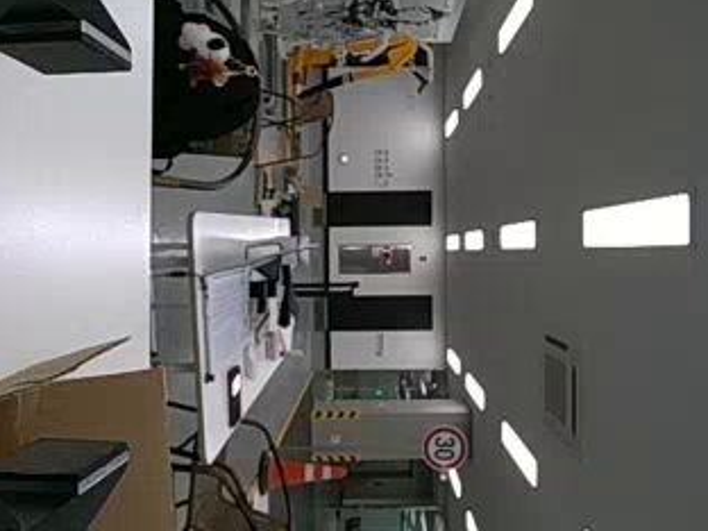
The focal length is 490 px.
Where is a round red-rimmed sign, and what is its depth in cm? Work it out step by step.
Position in the image: (445, 450)
Opposite edges: (445, 425), (445, 470)
Size in pixels = 470 - 425 = 45 px
Real size ≈ 44.9 cm
Depth = focal length · real size / size in pixels = 490 · 44.9 / 45 = 488.9 cm
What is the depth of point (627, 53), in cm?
313.3
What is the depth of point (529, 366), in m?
5.06
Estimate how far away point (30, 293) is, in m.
0.42
